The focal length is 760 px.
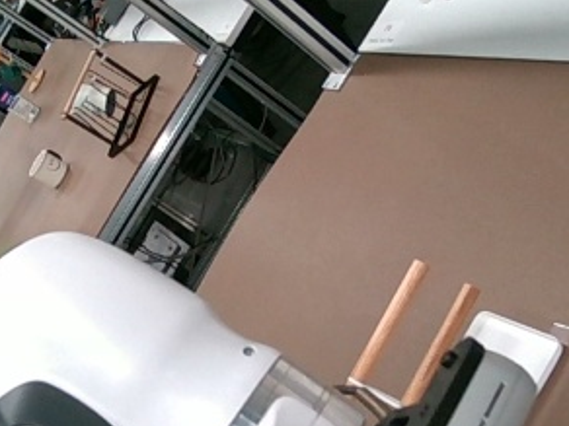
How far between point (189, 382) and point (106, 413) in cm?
3.8

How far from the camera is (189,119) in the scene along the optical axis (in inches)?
73.75

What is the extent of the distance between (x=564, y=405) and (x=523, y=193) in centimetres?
25.1

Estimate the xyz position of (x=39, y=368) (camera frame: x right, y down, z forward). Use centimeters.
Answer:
(-10.5, 6.7, 31.5)

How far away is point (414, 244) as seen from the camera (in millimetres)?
902

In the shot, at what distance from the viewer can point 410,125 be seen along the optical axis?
1.037m

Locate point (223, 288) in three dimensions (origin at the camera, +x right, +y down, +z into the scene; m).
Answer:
(-0.099, 0.123, 1.208)

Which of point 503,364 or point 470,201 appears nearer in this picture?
point 503,364

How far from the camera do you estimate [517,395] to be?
1.027 ft

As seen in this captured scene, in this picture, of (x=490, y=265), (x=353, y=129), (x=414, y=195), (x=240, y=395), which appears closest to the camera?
(x=240, y=395)

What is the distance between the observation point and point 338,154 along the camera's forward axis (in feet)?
3.752

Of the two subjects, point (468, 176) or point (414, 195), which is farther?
point (414, 195)

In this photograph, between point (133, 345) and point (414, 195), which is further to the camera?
point (414, 195)

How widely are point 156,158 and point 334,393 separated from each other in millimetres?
1555

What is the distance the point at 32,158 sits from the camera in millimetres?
2870

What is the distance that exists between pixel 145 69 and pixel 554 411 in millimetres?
1805

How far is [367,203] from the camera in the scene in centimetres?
102.1

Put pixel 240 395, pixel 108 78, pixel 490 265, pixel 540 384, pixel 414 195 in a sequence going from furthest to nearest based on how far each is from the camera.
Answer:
1. pixel 108 78
2. pixel 414 195
3. pixel 490 265
4. pixel 540 384
5. pixel 240 395

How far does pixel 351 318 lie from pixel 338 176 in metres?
0.266

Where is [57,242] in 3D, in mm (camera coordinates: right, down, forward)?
(-108, 14, 356)

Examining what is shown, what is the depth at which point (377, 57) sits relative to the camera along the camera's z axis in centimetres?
120.8

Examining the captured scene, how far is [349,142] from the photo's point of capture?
3.734 feet

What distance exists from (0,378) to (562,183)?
618 mm
